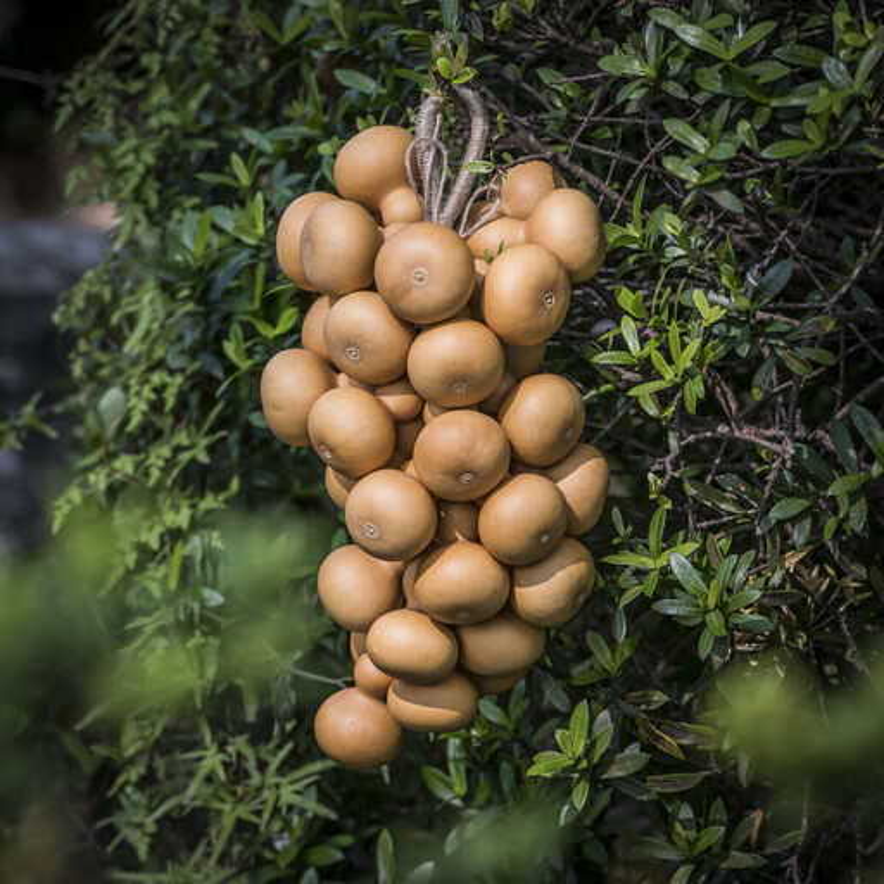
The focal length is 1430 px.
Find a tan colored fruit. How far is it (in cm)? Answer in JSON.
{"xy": [525, 296], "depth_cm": 98.8}
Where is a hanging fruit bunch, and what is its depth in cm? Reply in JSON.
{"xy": [437, 420], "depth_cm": 99.4}
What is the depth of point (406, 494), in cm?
99.2
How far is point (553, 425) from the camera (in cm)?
100.3
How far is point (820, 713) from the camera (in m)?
1.17
